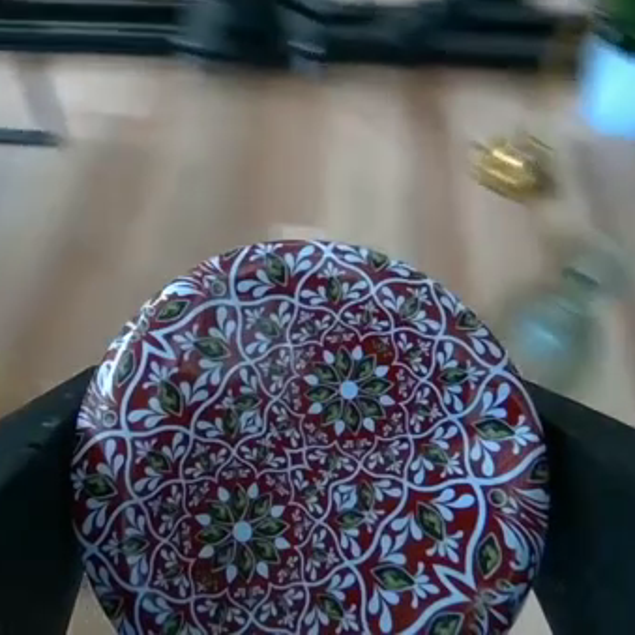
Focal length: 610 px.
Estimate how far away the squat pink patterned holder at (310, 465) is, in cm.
7.4
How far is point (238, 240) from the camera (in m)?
0.435
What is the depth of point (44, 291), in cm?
41.5
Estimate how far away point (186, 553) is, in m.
0.070
